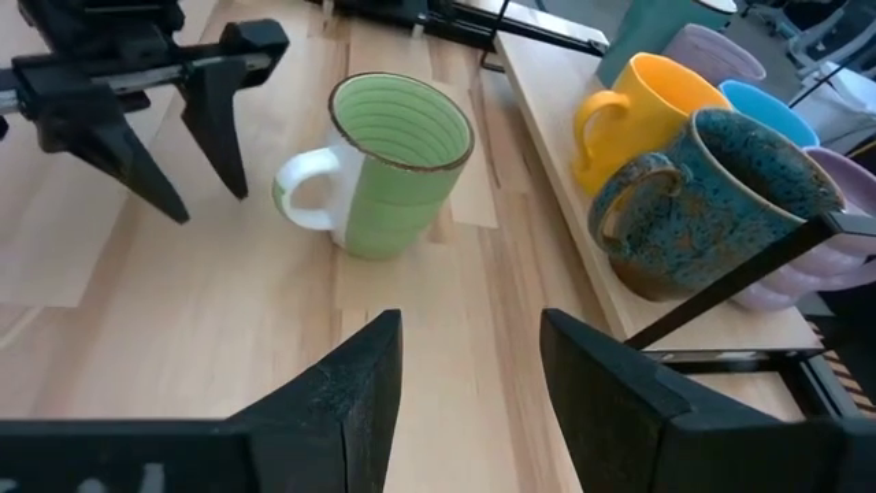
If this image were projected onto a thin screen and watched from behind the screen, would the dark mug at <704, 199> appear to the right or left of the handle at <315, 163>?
left
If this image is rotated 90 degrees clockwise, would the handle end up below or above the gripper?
above
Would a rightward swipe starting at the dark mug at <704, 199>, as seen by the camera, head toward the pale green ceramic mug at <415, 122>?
no
